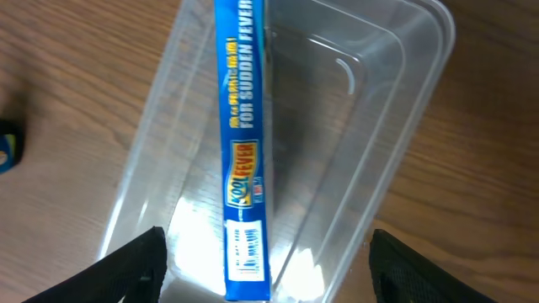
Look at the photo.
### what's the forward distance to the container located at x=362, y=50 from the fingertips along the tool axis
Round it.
Approximately 0.17 meters.

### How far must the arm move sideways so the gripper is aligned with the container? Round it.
Estimate: 0.08 meters right.

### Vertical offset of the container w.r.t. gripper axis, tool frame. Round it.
0.05 meters up in the wrist view.

